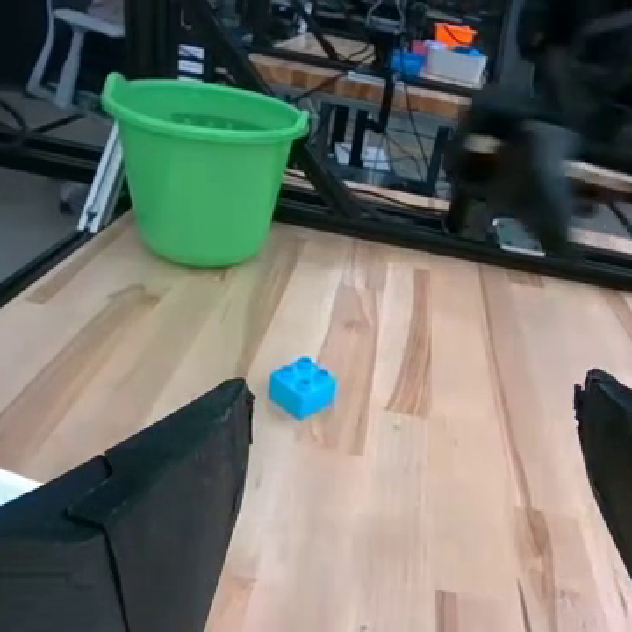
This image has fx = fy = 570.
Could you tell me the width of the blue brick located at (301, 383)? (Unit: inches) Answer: 1.6 inches
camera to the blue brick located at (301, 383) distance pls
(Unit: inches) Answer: 14.4 inches
